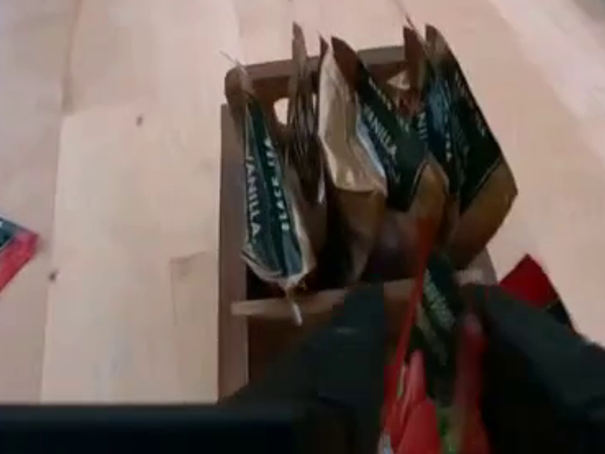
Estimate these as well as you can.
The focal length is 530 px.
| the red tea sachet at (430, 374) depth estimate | 0.101 m |
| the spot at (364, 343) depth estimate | 0.075 m |
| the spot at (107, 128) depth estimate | 0.265 m |
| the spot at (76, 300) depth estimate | 0.215 m |
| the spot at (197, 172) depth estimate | 0.242 m |
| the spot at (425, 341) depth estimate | 0.105 m |
